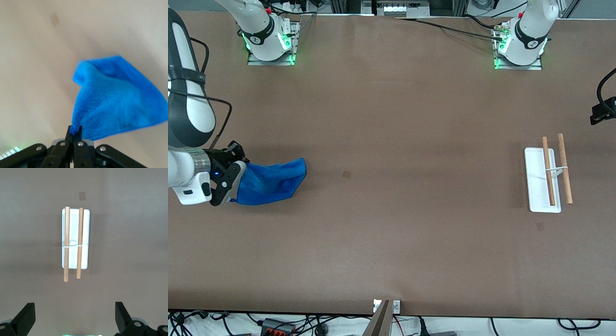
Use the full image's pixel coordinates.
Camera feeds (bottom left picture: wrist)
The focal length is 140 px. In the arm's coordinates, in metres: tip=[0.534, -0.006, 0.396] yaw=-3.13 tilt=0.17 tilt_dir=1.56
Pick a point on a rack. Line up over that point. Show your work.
Rack: pixel (73, 227)
Spot straight below the gripper: (81, 249)
Offset right in the image ≈ -0.031 m
Offset up in the image ≈ 0.066 m
Image right, in the arm's axes = (cos(yaw), sin(yaw)) = (cos(-3.13), sin(-3.13)) = (-1.000, -0.012)
Image up, in the arm's axes = (-sin(yaw), cos(yaw)) = (0.012, -1.000)
Move = offset right × image right + offset up × image up = -0.031 × (-1.000, -0.012) + 0.066 × (0.012, -1.000) = (0.032, -0.066) m
New position = tip + move = (0.534, -0.006) + (0.032, -0.066) = (0.566, -0.072) m
Length of the move = √(0.032² + (-0.066)²) = 0.073 m
Already lined up (within 0.02 m)? 0.073 ≥ 0.02, so no
